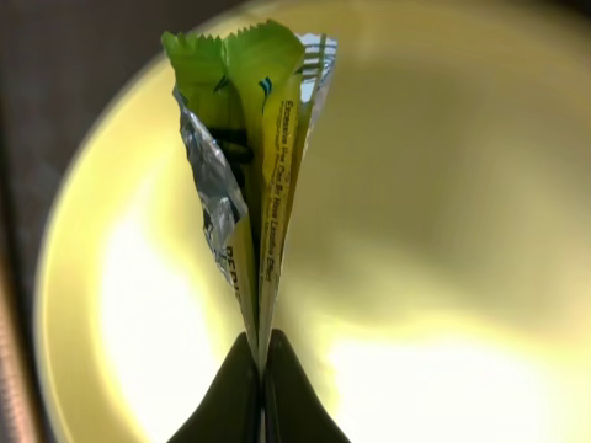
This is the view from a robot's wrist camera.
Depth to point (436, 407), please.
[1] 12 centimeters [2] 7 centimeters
1
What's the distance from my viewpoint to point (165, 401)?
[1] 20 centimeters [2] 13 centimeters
2
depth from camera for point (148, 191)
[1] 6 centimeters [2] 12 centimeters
2
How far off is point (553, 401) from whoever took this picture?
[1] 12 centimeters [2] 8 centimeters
1
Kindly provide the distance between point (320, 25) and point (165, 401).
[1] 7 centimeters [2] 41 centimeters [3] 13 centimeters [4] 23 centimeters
3
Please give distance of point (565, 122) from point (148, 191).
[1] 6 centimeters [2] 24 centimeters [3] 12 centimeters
3
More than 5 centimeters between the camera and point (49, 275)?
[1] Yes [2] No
1
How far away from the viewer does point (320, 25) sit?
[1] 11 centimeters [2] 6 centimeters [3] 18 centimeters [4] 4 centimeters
1
